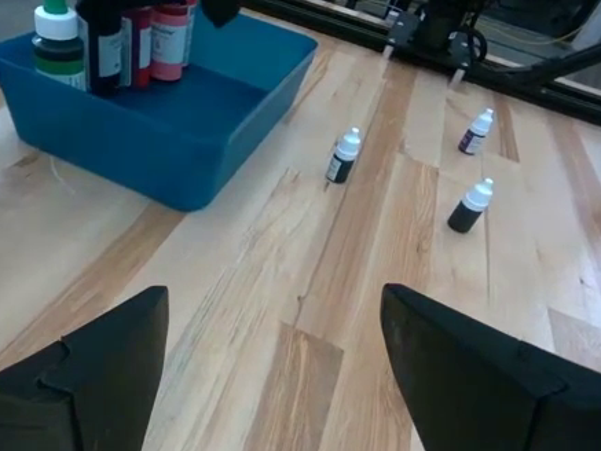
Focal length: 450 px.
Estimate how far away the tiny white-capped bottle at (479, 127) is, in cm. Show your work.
Real size ≈ 5.0 cm
Edge pixels: (465, 153), (490, 109)
Apparent size = √((490 - 465)² + (153 - 109)²) = 51 px
Depth = focal length · real size / apparent size = 450 · 5.0 / 51 = 44.1 cm
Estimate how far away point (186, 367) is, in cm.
23.8
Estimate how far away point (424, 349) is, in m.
0.085
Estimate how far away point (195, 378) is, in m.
0.234
